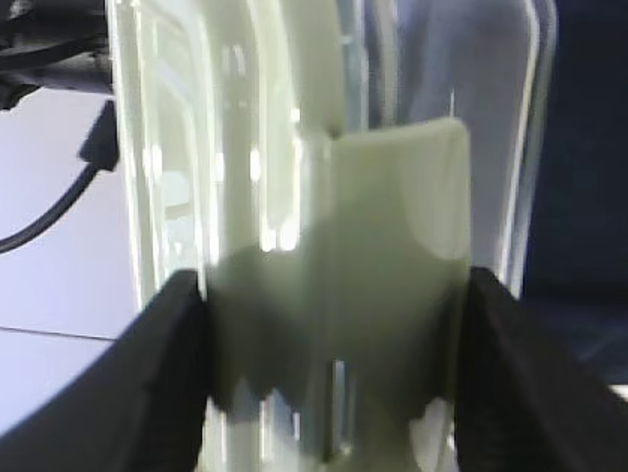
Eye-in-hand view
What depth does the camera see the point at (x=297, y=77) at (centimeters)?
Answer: It's 8.3 centimeters away.
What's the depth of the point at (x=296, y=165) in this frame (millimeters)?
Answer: 85 millimeters or so.
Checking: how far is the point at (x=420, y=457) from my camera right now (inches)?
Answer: Approximately 4.2 inches.
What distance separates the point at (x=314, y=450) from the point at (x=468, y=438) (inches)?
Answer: It's about 0.9 inches.
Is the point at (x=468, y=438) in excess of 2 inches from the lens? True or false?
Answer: true
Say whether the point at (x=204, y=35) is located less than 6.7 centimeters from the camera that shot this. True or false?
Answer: false
